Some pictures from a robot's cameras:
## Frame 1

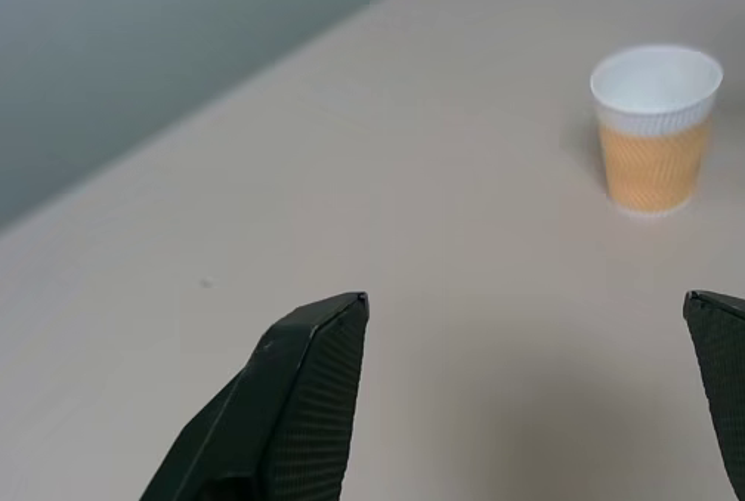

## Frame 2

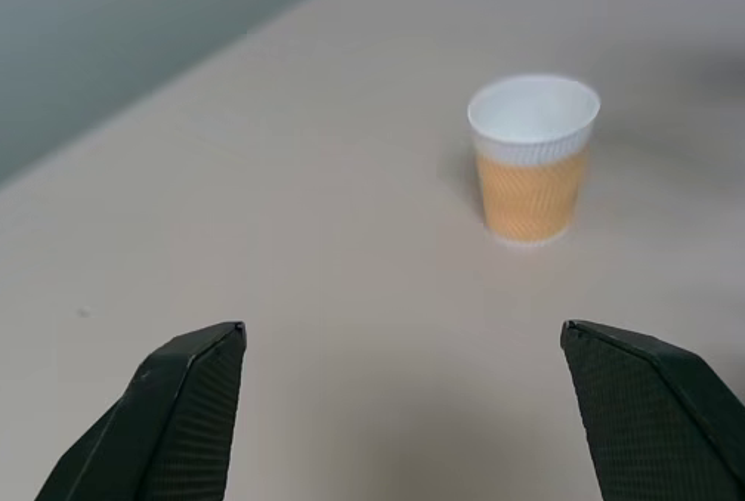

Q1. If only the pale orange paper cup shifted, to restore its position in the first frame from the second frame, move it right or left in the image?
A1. right

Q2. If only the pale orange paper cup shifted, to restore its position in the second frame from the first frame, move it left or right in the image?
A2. left

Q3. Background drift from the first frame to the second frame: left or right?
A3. left

